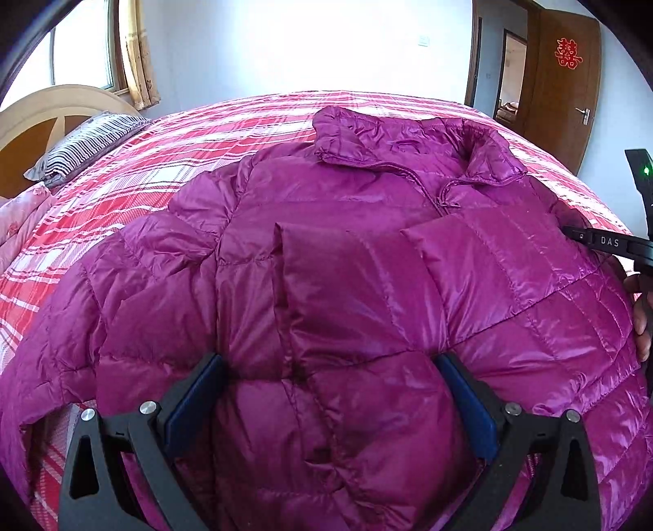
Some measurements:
Query: How far is the spot at pixel x=121, y=297 away from the bed at x=171, y=163, in centimetres? Round it.
Result: Roughly 31 centimeters in a straight line.
Query: How far back from the lens is the spot at pixel x=516, y=163, in centimetres? Round it.
Result: Depth: 17 centimeters.
Query: Depth of the bed at x=171, y=163 from the viewer, in centimetres? Round it.
Result: The camera is 31 centimeters from the bed at x=171, y=163.
Query: Would you say the spot at pixel x=272, y=105 sits under 40 centimeters away from the camera? Reply YES or NO.
Result: NO.
Query: Given the spot at pixel x=229, y=430 and the spot at pixel x=273, y=70, return the one closer to the camera.
Result: The spot at pixel x=229, y=430, it seems.
Query: Please give distance of the spot at pixel x=329, y=353 from the spot at pixel x=469, y=348. (in centimetres) Round it.
Result: Roughly 6 centimeters.
Query: how far away is the spot at pixel x=516, y=163 from the spot at pixel x=272, y=105
(in centimetres) Round it.
Result: 66 centimeters or so.
